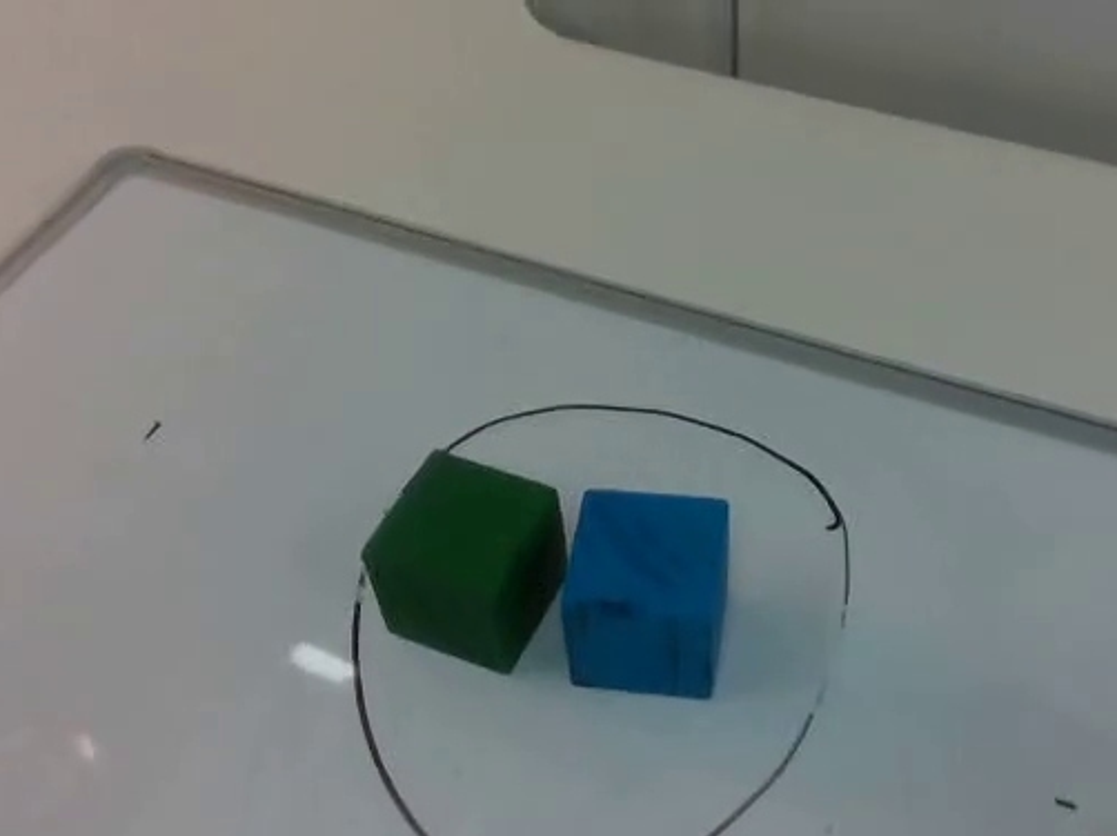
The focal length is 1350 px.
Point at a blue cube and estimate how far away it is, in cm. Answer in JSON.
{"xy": [646, 579], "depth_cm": 43.0}
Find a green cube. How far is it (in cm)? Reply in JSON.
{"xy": [463, 556], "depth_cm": 44.0}
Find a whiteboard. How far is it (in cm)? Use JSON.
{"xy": [1080, 654], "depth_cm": 47.2}
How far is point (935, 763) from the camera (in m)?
0.45
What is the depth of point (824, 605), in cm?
48.7
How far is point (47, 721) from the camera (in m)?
0.47
